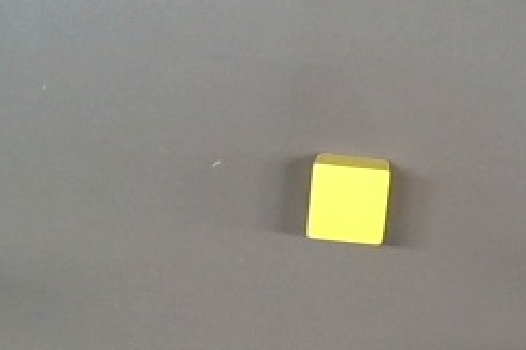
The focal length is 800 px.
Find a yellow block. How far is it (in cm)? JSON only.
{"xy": [351, 185], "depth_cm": 51.2}
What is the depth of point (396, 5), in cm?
52.9
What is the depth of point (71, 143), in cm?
56.4
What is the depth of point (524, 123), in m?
0.541
